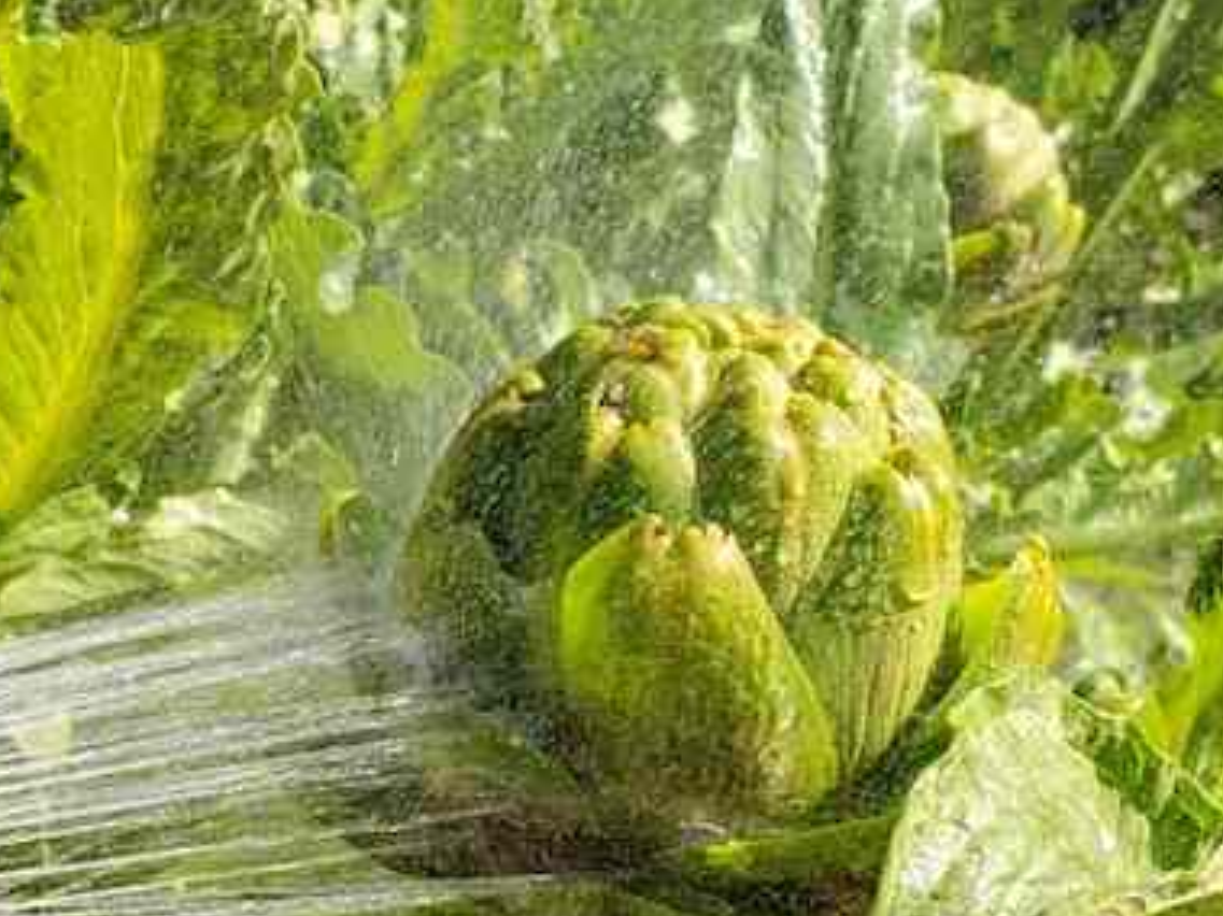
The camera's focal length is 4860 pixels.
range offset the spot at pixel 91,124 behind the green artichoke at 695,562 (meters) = 0.136
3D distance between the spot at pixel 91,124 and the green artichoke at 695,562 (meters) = 0.182
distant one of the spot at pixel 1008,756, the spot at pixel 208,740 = spot at pixel 208,740
